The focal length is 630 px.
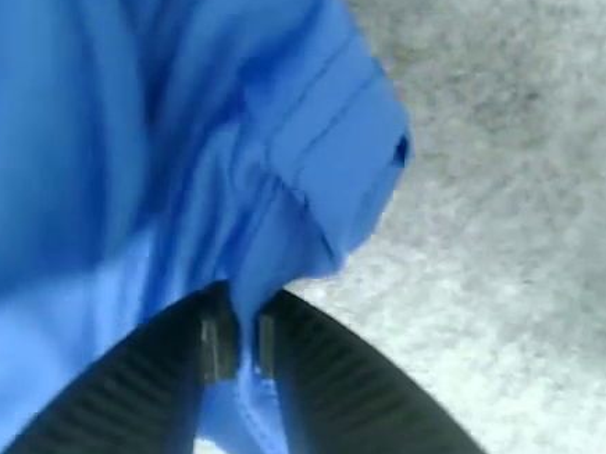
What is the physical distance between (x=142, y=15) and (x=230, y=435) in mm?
97

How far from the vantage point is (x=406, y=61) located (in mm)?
134

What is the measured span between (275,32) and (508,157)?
0.068 meters

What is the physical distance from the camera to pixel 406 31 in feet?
0.427

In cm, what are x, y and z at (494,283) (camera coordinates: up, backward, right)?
(-1.5, -17.2, 5.1)

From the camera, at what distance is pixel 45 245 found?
0.127 meters

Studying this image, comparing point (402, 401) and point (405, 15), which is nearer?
point (402, 401)

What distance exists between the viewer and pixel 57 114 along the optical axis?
11.6cm

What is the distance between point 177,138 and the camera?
0.125 metres

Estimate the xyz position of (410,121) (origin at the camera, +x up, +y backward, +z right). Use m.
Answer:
(0.024, -0.141, 0.024)

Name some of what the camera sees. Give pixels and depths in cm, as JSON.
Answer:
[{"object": "sleeve", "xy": [337, 147], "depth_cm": 12.4}]

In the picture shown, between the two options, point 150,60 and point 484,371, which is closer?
point 150,60

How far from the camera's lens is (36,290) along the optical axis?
131 mm

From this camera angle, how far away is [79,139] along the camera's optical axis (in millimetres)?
120

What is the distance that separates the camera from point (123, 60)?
0.115 m

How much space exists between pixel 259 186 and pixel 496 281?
0.078 metres

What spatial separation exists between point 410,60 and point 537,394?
11.7 cm

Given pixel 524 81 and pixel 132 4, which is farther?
pixel 524 81
